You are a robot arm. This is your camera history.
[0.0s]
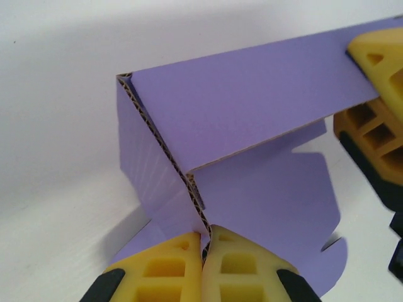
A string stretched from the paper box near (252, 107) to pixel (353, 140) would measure 7.7 cm.
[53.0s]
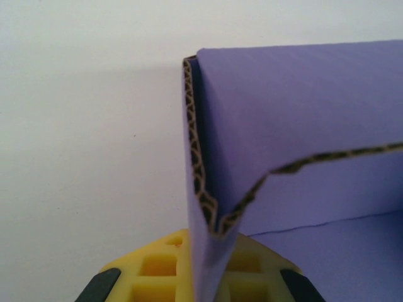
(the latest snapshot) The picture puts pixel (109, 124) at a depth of 18.7 cm.
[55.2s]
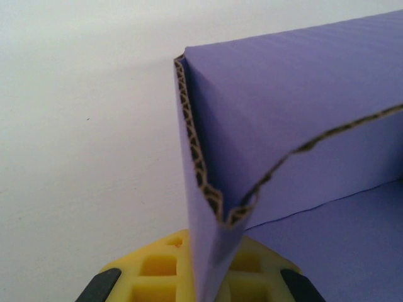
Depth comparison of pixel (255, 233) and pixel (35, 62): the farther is pixel (35, 62).
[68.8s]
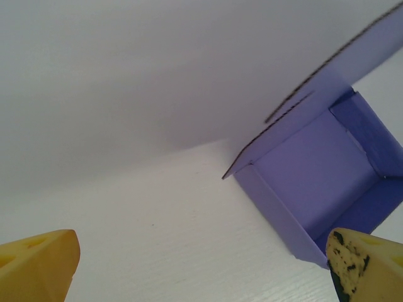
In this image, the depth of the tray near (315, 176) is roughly 26.3 cm.
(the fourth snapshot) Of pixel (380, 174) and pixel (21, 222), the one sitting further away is pixel (380, 174).
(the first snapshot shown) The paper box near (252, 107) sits 8.5 cm from the camera.
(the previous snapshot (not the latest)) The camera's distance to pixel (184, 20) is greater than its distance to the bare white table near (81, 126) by 3.6 cm.
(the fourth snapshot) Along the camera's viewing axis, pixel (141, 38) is 25.7 cm out.
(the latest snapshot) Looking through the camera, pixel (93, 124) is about 22.9 cm away.
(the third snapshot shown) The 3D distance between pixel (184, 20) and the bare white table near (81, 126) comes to 11.0 cm.
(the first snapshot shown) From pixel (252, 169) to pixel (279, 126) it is 15.1 cm.
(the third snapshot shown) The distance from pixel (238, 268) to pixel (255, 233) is 5.9 cm.
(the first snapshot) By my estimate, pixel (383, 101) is 10.6 cm from the camera.
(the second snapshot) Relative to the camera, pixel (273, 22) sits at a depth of 27.1 cm.
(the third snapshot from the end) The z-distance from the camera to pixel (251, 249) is 7.4 cm.
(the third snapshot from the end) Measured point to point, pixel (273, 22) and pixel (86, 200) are 25.9 cm apart.
